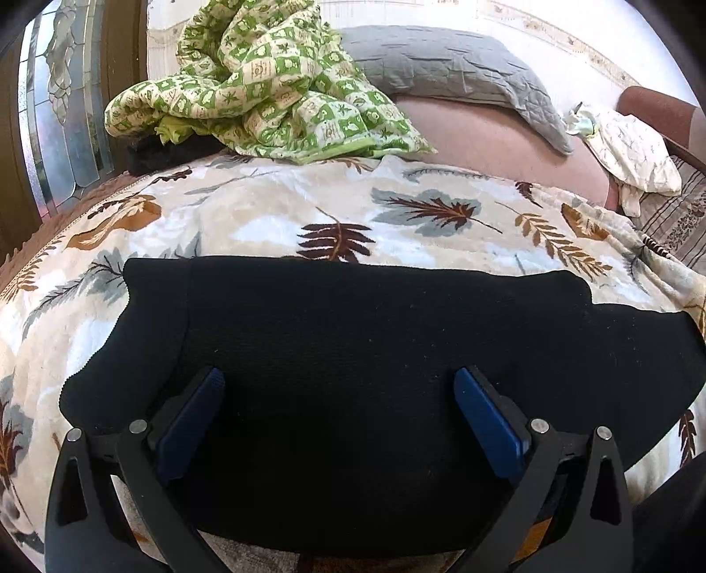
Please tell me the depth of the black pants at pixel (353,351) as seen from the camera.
Its depth is about 11.5 centimeters.
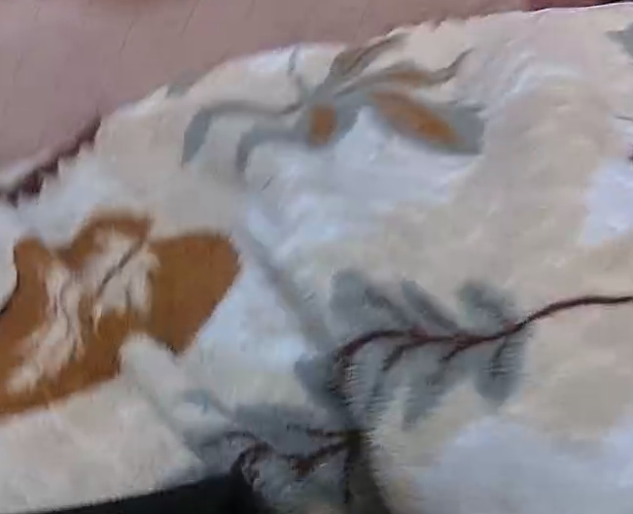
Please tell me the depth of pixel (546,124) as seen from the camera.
Its depth is about 23.5 centimeters.
